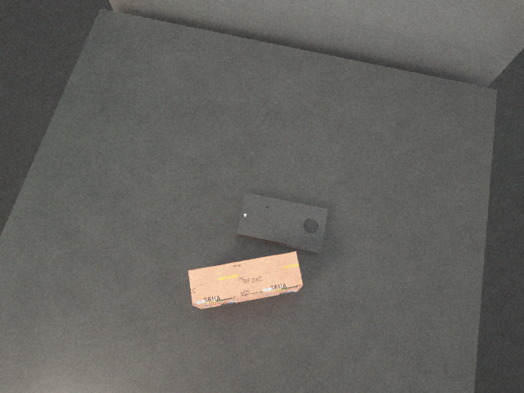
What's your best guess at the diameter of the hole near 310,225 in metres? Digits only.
0.032
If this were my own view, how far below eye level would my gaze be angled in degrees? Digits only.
72
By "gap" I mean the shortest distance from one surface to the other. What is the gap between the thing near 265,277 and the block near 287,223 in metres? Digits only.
0.030
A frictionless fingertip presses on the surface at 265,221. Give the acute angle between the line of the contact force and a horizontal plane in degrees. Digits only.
90
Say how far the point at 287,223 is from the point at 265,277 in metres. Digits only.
0.166
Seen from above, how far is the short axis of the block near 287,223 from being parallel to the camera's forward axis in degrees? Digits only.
12
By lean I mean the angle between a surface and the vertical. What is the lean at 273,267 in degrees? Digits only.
90
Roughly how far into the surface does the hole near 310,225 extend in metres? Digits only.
0.009
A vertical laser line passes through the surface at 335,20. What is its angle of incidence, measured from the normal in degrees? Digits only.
90
